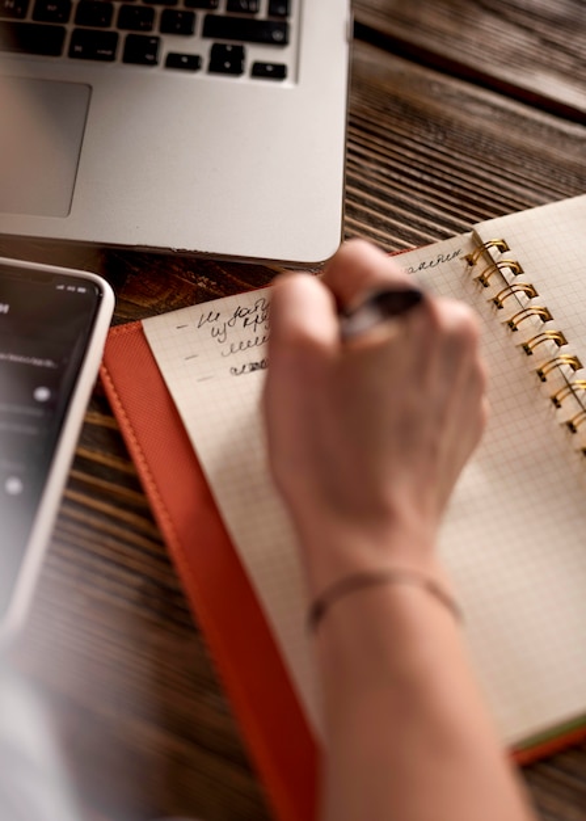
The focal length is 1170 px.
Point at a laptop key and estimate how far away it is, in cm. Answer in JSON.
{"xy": [247, 29], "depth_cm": 61.3}
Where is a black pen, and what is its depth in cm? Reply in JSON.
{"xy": [378, 310], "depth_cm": 46.3}
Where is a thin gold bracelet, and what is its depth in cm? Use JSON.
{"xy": [371, 582], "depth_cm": 44.5}
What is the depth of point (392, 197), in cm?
62.3
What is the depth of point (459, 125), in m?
0.651
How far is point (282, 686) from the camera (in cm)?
48.5
